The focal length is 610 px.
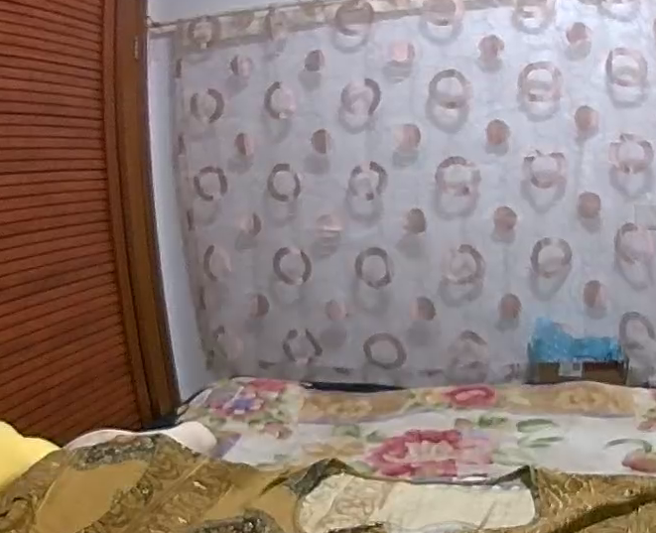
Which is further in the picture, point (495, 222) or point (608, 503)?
point (495, 222)

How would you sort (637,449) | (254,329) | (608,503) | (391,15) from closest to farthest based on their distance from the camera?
(608,503)
(637,449)
(391,15)
(254,329)

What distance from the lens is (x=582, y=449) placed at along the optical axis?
1127 millimetres

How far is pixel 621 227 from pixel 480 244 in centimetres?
50.9

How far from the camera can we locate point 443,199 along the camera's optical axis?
7.145ft

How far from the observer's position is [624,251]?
77.99 inches

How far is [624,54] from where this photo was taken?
1.911 metres

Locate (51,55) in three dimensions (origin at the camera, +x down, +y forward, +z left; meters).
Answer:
(-0.508, 1.238, 0.633)

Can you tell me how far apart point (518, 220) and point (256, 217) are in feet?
3.240

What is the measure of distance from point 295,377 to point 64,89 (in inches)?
59.16

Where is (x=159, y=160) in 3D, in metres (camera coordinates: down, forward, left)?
(-0.457, 2.441, 0.694)

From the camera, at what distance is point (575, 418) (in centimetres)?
128.8

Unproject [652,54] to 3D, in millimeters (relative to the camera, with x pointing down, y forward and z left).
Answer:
(-822, 1872, -1079)

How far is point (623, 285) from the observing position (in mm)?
1986

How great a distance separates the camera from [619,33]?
6.256 feet

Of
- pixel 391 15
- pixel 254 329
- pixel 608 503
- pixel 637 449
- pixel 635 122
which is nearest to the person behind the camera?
pixel 608 503

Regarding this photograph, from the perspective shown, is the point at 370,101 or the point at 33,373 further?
the point at 370,101

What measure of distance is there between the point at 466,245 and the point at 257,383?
3.098ft

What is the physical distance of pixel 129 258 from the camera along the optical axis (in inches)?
59.57

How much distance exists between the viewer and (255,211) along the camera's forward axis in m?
2.397

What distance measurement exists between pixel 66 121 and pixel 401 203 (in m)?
1.268

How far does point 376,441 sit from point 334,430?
128mm

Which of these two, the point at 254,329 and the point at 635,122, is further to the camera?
the point at 254,329
